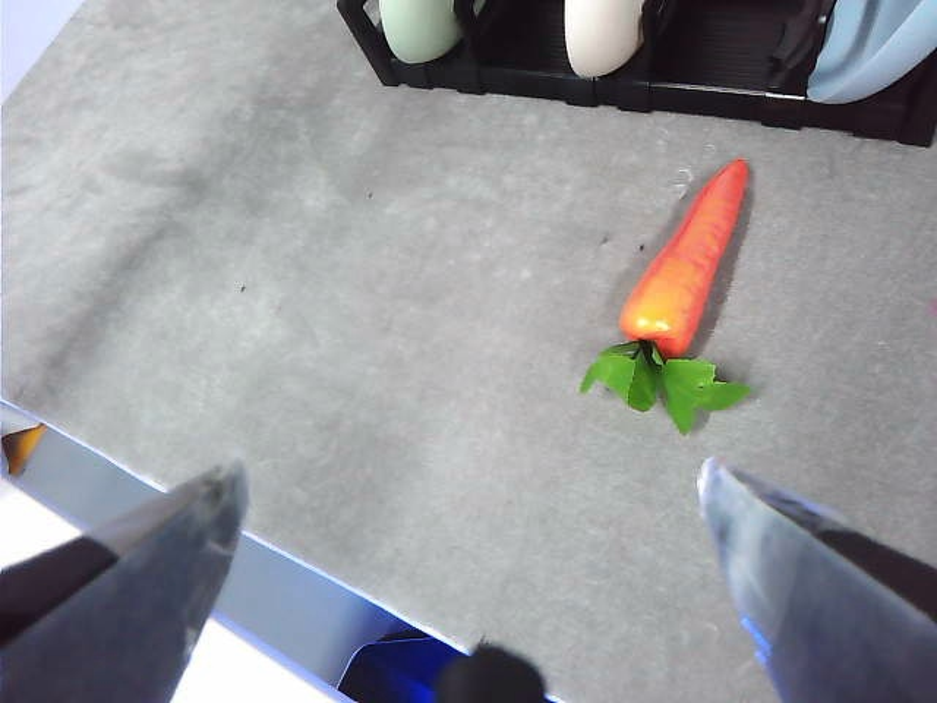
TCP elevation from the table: 0.232 m
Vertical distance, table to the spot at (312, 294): 0.000 m
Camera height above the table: 0.357 m
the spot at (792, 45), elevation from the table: 0.018 m
